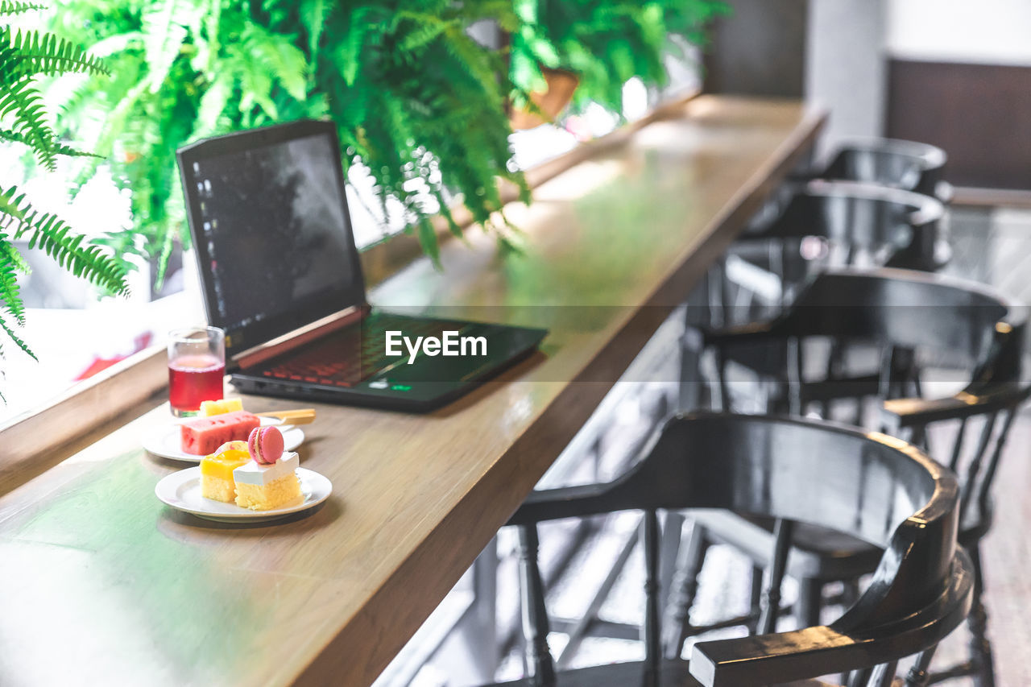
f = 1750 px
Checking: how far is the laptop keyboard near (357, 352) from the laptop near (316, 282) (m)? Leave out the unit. 0.11
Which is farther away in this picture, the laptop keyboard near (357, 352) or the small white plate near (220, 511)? laptop keyboard
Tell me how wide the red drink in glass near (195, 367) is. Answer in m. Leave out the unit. 0.06
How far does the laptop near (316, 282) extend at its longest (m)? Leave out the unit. 0.44
